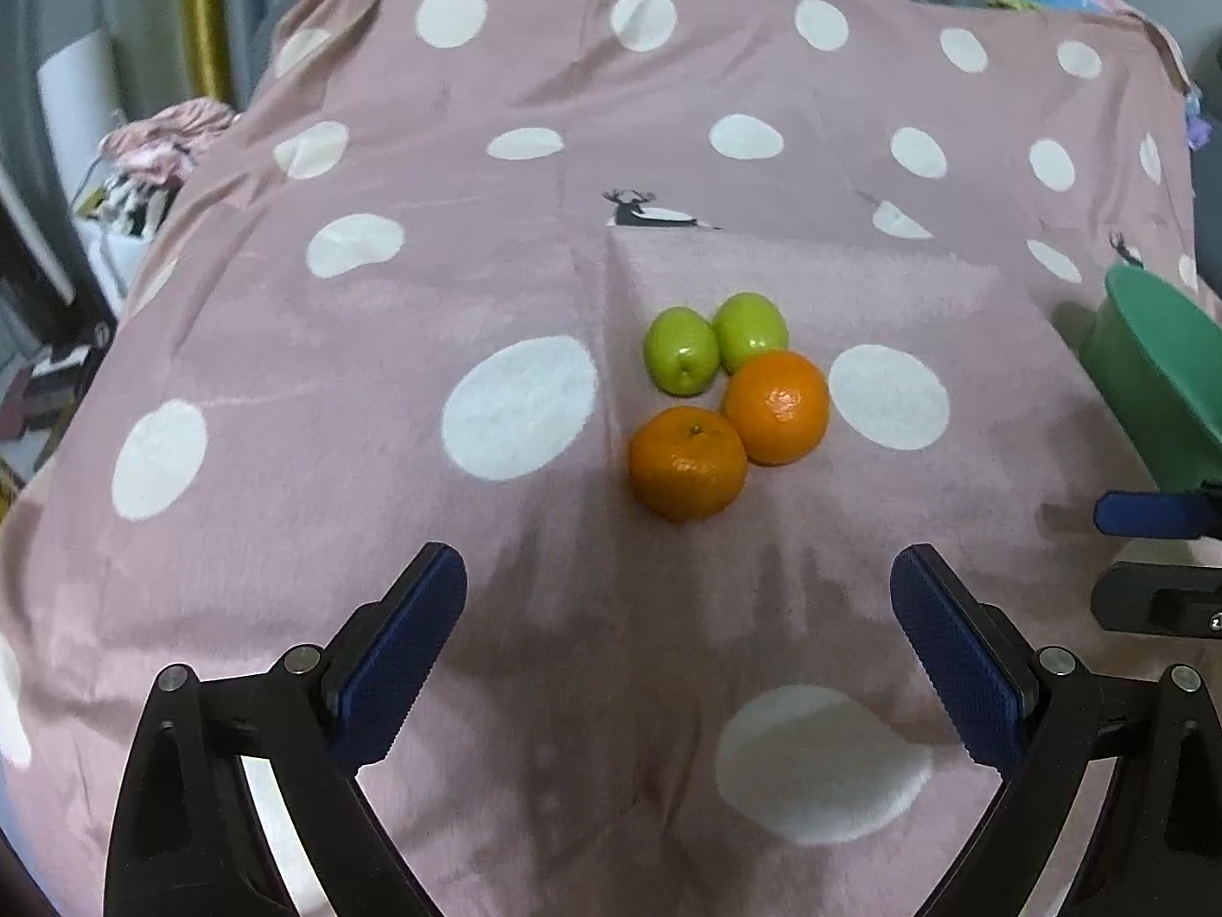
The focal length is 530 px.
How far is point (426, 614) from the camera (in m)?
0.09
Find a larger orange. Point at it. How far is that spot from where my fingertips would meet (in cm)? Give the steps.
Where the fingertips would meet: at (677, 533), depth ~ 13.1 cm
Larger orange: at (776, 403), depth ~ 20.3 cm
Ahead = object depth - fingertip depth = 20.3 - 13.1 = 7.2 cm
Right of the fingertips ~ 3.8 cm
Down from the fingertips ~ -3.1 cm
Distance = sqrt(ahead**2 + right**2 + down**2) = sqrt(7.2**2 + 3.8**2 + (-3.1)**2) = 8.7 cm
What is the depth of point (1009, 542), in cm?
20.4
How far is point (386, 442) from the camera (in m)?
0.20
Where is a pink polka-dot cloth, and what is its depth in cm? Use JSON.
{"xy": [397, 298], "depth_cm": 25.7}
